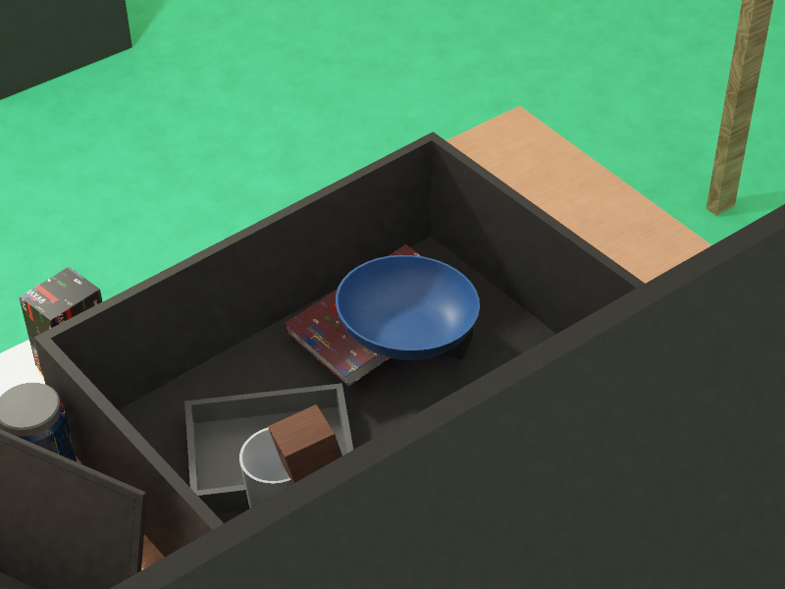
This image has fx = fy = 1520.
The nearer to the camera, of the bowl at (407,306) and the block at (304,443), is the block.
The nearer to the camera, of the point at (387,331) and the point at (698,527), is the point at (698,527).
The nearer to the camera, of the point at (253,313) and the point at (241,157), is the point at (253,313).
